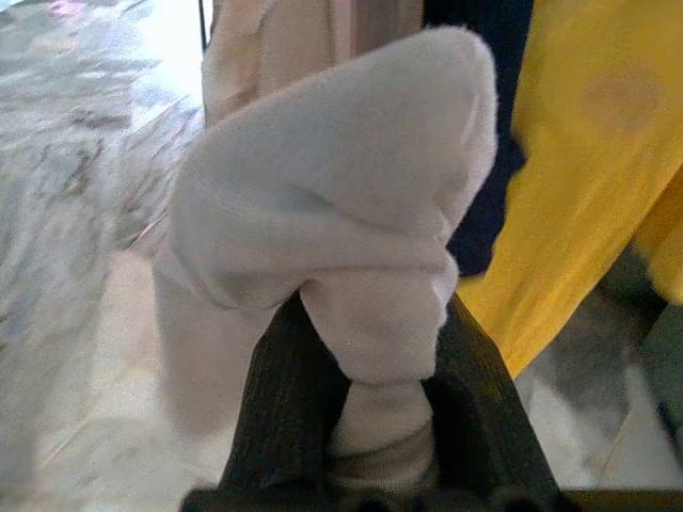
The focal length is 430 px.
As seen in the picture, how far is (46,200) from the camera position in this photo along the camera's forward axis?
1061mm

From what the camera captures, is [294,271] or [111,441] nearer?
[294,271]

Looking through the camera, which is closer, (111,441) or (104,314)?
(111,441)

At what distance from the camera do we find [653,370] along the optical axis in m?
0.792

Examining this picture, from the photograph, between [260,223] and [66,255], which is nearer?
[260,223]

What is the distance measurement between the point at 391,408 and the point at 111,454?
2.662 feet

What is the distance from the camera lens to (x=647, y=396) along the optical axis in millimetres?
801

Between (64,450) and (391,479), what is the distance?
0.853 m

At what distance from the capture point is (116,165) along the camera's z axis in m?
1.152

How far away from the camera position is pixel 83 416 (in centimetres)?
75.0

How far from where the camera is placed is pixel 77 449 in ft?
2.338

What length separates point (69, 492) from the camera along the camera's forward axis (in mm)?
665

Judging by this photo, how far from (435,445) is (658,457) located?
929mm

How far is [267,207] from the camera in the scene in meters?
0.063

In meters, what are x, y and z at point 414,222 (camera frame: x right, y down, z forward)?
(0.010, -0.004, 0.060)

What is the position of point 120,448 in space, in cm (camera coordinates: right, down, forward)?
(-36.5, 32.6, 71.1)

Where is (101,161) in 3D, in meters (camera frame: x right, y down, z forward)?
(-0.644, -0.242, 1.159)

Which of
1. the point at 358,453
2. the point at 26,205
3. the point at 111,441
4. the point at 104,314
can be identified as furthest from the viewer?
the point at 26,205

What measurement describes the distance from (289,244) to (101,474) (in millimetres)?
806

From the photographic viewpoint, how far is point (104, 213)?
1.036 metres

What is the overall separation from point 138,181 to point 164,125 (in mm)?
251

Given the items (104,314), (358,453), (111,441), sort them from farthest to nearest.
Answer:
(104,314) > (111,441) > (358,453)

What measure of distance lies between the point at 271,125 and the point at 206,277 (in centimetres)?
2.9
